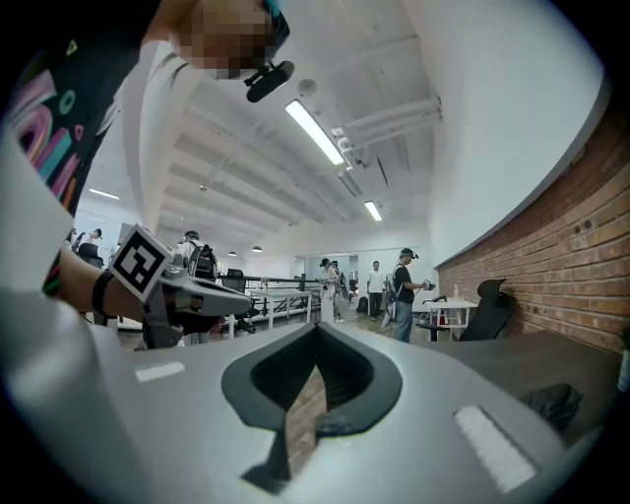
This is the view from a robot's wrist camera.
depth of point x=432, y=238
The distance between the camera and point x=432, y=238 comes out to 10.6 ft.
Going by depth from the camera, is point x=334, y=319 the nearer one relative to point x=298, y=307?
yes
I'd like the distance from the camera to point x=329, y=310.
The camera is separated from point x=329, y=310 by 10.4 ft.
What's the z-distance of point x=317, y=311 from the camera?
The depth of point x=317, y=311 is 12.4 ft.
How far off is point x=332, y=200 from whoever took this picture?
Looking through the camera, point x=332, y=200 is about 13.7 ft away.
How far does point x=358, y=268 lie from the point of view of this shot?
Seen from the camera, point x=358, y=268 lies at a depth of 15.5 ft.
